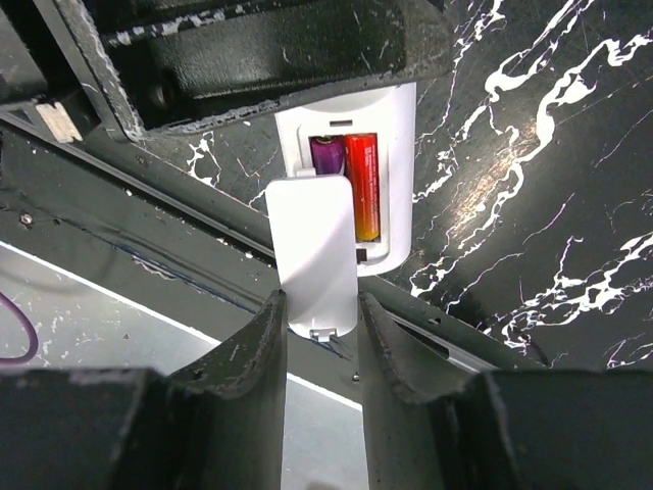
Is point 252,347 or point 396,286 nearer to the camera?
point 252,347

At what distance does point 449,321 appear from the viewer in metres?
0.38

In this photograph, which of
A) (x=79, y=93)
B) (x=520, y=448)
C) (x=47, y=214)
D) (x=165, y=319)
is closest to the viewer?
(x=520, y=448)

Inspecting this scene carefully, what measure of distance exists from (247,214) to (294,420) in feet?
0.92

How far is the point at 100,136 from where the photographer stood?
1.036 ft

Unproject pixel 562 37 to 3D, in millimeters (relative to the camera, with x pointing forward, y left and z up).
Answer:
(245, -144, 131)

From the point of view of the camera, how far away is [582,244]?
0.32 m

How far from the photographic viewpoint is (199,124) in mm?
99

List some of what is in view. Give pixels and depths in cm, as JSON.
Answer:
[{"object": "white remote control", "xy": [397, 143], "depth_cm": 12.6}, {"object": "white battery cover", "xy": [312, 245], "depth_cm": 13.3}]

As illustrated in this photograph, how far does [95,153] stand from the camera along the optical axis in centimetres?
32.5

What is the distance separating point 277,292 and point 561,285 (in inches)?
11.89

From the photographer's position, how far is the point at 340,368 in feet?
1.39

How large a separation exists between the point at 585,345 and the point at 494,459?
422mm

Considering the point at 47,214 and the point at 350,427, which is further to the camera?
the point at 350,427

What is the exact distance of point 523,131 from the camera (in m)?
0.28

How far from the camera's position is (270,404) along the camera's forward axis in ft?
0.27

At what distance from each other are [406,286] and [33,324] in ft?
1.35

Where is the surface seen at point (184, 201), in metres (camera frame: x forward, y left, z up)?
(0.342, 0.126, 0.041)
